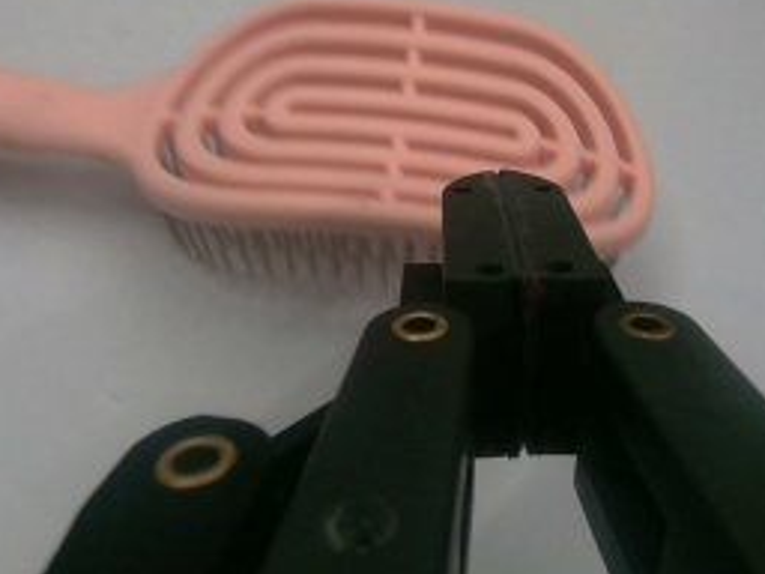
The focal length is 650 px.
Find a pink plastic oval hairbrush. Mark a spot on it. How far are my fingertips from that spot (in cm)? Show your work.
Where the fingertips would meet: at (493, 242), depth ≈ 10.8 cm
Pink plastic oval hairbrush: at (294, 144), depth ≈ 14.1 cm
Ahead = object depth - fingertip depth = 14.1 - 10.8 = 3.3 cm
Right of the fingertips ≈ -4.2 cm
Down from the fingertips ≈ -2.3 cm
Total distance = sqrt(ahead^2 + right^2 + down^2) = sqrt(3.3^2 + (-4.2)^2 + (-2.3)^2) = 5.8 cm
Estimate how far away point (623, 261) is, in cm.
16.9
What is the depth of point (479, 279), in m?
0.086
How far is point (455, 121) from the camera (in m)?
0.151
